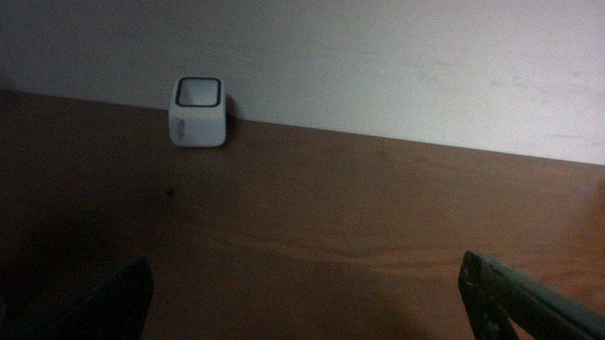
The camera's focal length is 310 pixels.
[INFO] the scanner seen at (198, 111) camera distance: 471 millimeters
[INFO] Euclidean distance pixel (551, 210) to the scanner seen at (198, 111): 541 millimeters
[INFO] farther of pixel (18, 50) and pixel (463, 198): Pixel (18, 50)
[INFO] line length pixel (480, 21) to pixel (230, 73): 423 millimeters
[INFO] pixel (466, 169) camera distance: 522 millimeters
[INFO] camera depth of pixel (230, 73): 568 millimeters
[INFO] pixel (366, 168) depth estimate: 496 millimeters
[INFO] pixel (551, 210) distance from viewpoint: 437 millimeters
